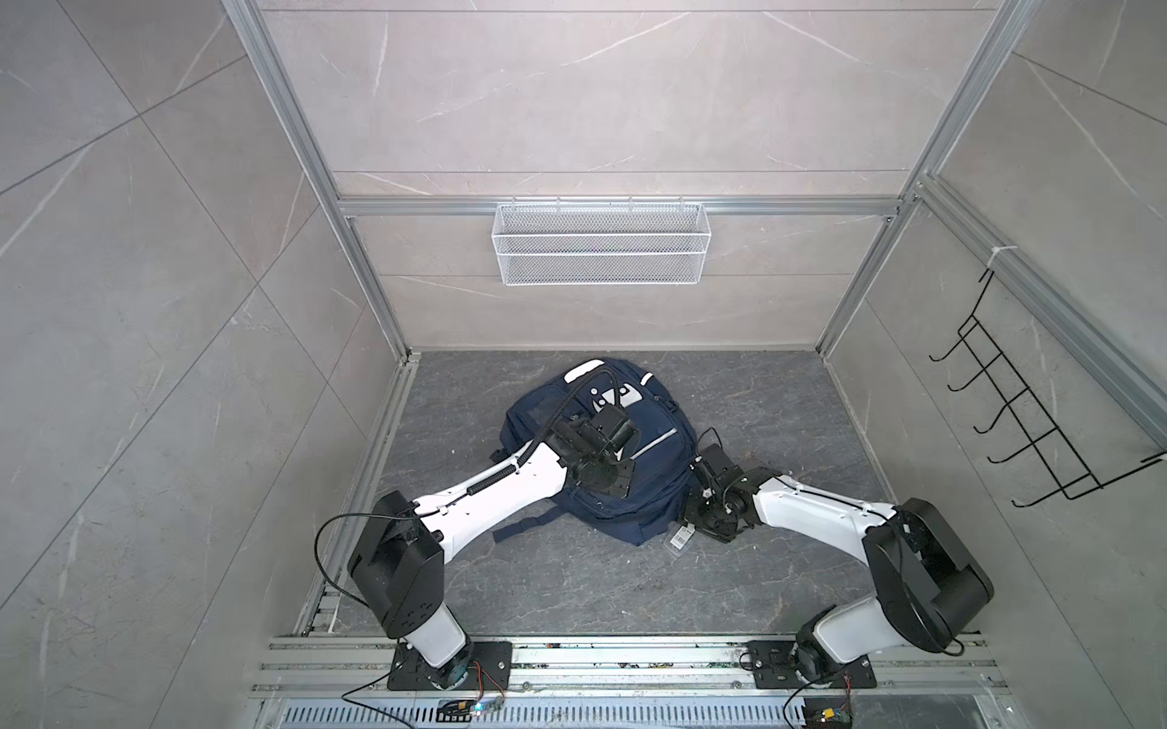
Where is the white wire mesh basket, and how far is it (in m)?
(529, 251), 0.956 m
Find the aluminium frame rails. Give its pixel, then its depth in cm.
(931, 196), 84.2 cm
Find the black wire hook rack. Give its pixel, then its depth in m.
(1073, 479), 0.591 m
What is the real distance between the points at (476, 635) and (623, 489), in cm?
38.7
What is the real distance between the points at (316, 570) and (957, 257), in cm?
113.0
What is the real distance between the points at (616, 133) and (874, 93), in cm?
46.9
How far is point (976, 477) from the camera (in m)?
0.792
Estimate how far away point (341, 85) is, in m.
0.778
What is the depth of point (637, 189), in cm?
92.3
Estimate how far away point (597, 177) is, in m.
0.901
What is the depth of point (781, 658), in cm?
75.4
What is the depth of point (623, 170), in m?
0.891
